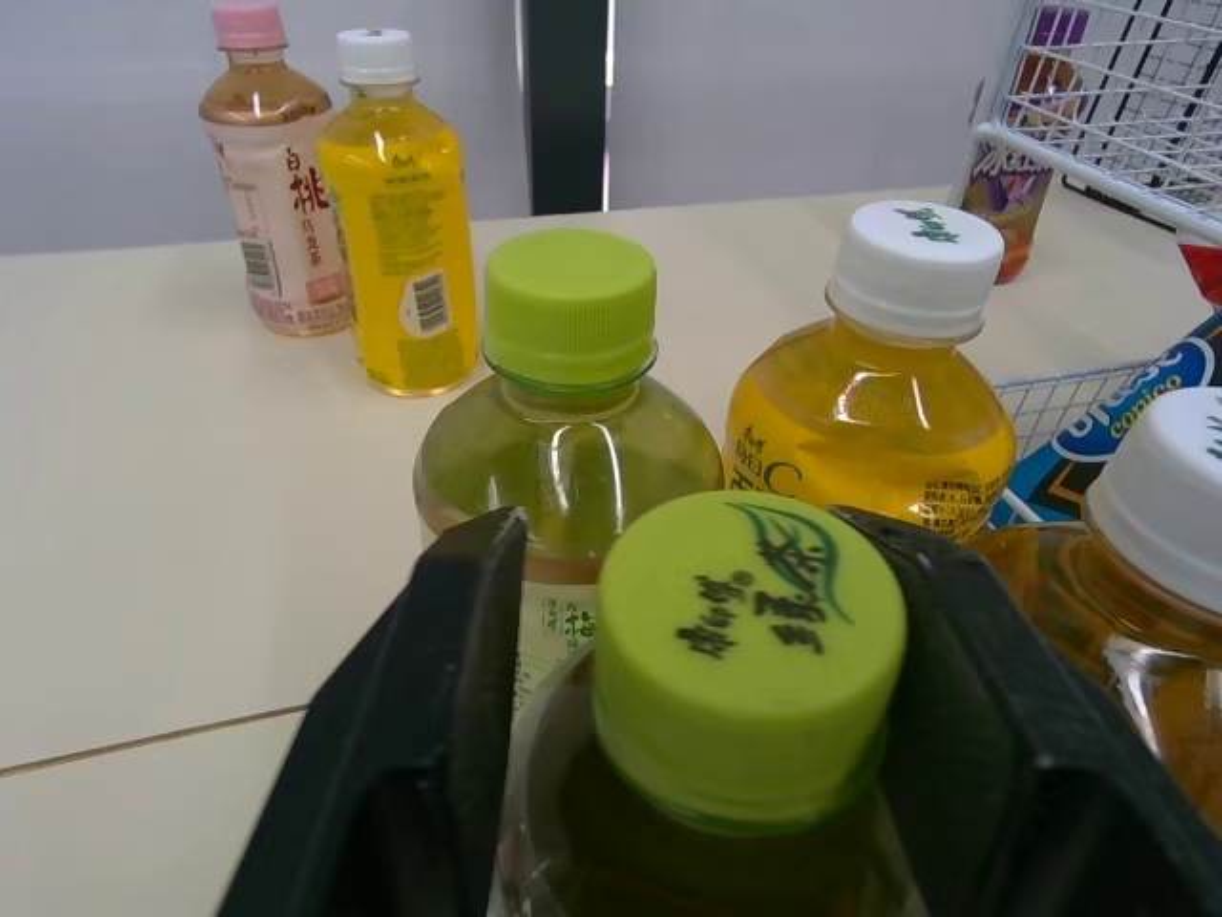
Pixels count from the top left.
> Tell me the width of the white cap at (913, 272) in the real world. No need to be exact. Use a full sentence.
The width across the white cap at (913, 272) works out to 1 inch.
